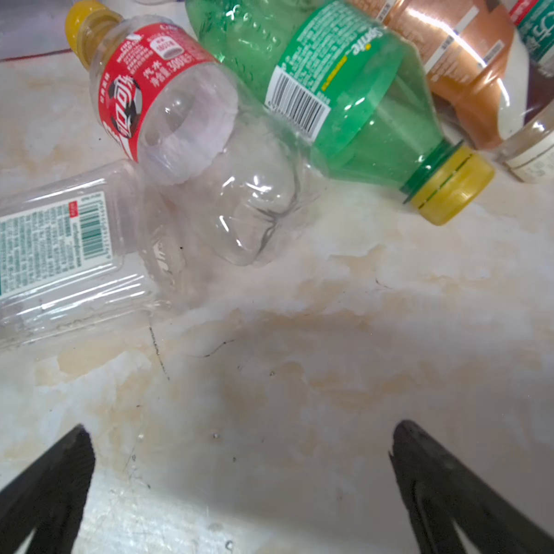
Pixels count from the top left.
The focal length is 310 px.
### If the wrist camera were aimed at the white-and-green label @ (12, 268), which way should it pan to aim at the red-labelled bottle @ (156, 96), left or right?
Right.

### Reading across the image the way English is read, which one comes earlier, the red-labelled bottle @ (156, 96) or the white-and-green label @ (12, 268)?
The white-and-green label.

